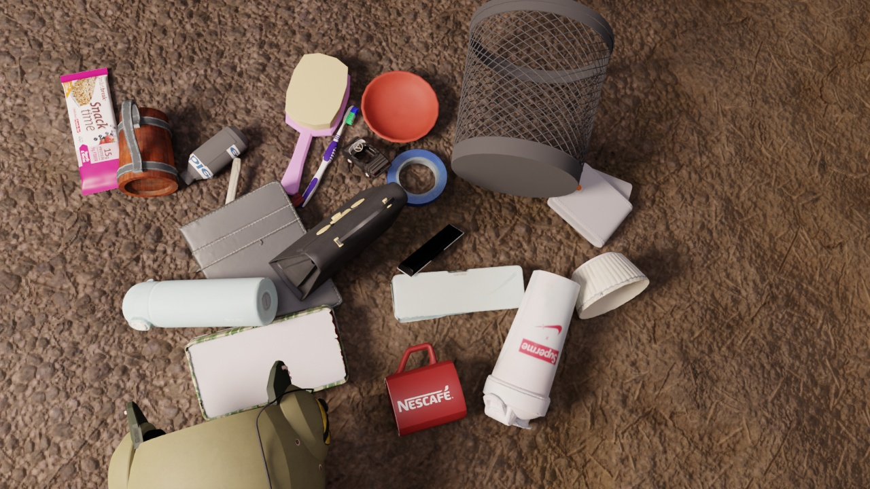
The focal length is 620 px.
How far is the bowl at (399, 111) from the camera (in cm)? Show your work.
Endpoints: (360, 106), (438, 106)
True size ~ 12.4 cm
Size in pixels = 438 - 360 = 78 px
Depth = focal length * true size / size in pixels = 620 * 12.4 / 78 = 98.6 cm
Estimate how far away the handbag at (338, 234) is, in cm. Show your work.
Endpoints: (284, 283), (401, 186)
True size ~ 20.3 cm
Size in pixels = sqrt((401 - 284)**2 + (283 - 186)**2) = 152 px
Depth = focal length * true size / size in pixels = 620 * 20.3 / 152 = 82.8 cm
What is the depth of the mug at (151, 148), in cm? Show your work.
Endpoints: (134, 100), (134, 196)
True size ~ 13.8 cm
Size in pixels = 196 - 100 = 96 px
Depth = focal length * true size / size in pixels = 620 * 13.8 / 96 = 89.1 cm
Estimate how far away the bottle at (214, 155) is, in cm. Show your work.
Endpoints: (183, 180), (243, 132)
True size ~ 11.5 cm
Size in pixels = sqrt((243 - 183)**2 + (180 - 132)**2) = 77 px
Depth = focal length * true size / size in pixels = 620 * 11.5 / 77 = 92.6 cm
